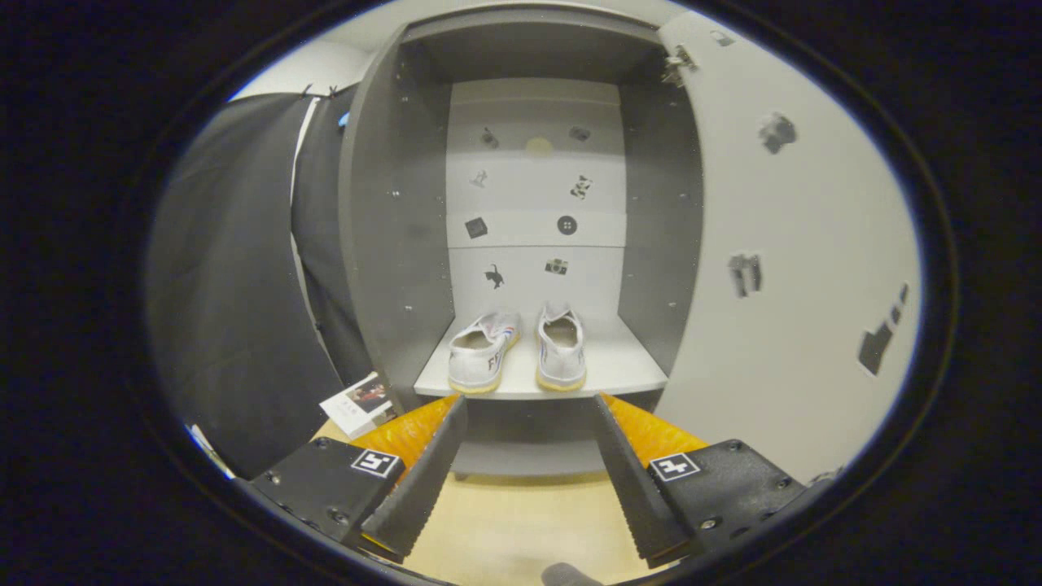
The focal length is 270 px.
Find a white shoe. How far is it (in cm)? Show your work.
Position in the image: (562, 360)
Endpoints: (540, 346), (582, 347)
Span in pixels = sqrt((582 - 540)^2 + (347 - 346)^2) = 42 px
Real span: about 5.1 cm
Distance from the camera = focal length * real span / span in pixels = 270 * 5.1 / 42 = 32.8 cm
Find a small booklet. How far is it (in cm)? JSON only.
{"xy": [360, 409], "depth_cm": 48.3}
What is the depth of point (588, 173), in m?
0.452
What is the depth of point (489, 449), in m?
0.404
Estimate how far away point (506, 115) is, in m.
0.406
